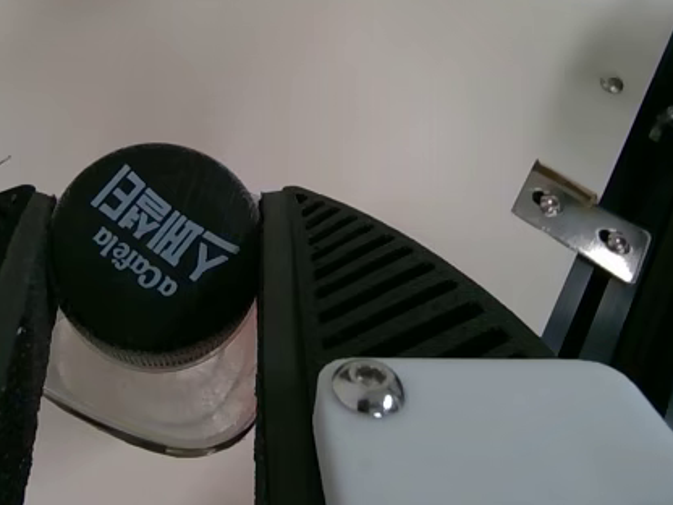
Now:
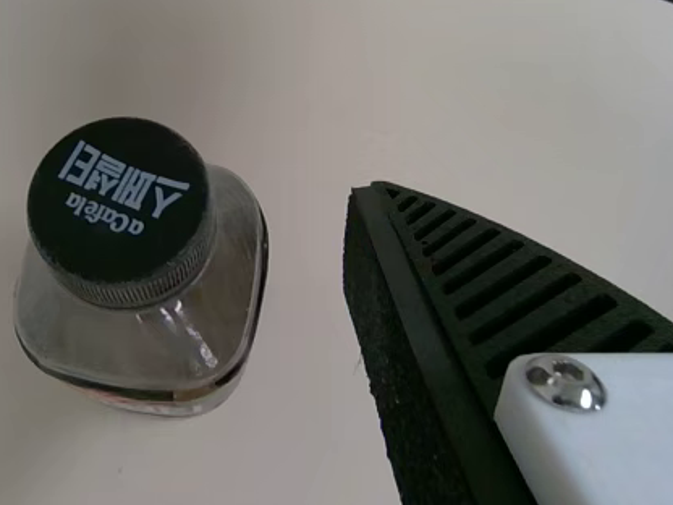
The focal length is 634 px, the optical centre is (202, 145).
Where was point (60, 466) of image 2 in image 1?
[56, 145]
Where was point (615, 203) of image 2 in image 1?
[504, 27]
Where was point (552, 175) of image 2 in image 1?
[459, 3]
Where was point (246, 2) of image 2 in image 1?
out of view
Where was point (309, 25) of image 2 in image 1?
out of view
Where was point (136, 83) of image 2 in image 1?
out of view
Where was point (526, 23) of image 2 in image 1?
out of view
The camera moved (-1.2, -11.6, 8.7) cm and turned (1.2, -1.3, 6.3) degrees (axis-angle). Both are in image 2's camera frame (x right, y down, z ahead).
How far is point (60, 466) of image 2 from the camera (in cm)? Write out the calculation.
Same point in image 1: (56, 145)
Lens distortion: small
Corrected for the turn = (56, 145) rotated by (-1.2, 1.3, -6.3) degrees = (73, 173)
Disparity in y = 173 − 466 = -293 px
Pixels from centre = 173 − 145 = 28 px
Depth = (focal length × move down − pixels from centre × move ahead) / disparity = (634 × (-11.6) − 28 × 8.7) / (-293) = (-7354.4 − 243.6) / (-293) = -7598 / (-293) = 25.9 cm
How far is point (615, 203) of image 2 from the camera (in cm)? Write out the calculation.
Same point in image 1: (504, 27)
Lens distortion: small
Corrected for the turn = (504, 27) rotated by (-1.2, 1.3, -6.3) degrees = (506, 6)
Disparity in y = 6 − 203 = -197 px
Pixels from centre = 6 − 145 = -139 px
Depth = (focal length × move down − pixels from centre × move ahead) / disparity = (634 × (-11.6) − (-139) × 8.7) / (-197) = (-7354.4 − (-1209.3)) / (-197) = -6145.1 / (-197) = 31.2 cm
